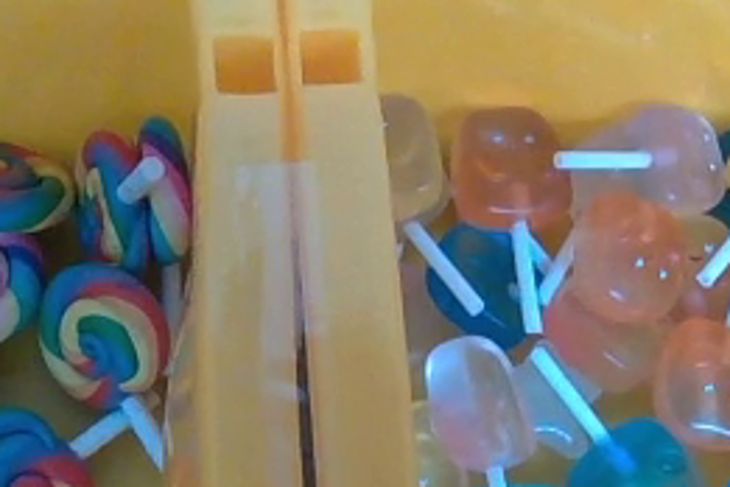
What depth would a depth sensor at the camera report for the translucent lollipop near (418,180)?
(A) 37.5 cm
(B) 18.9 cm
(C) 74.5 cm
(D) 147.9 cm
B

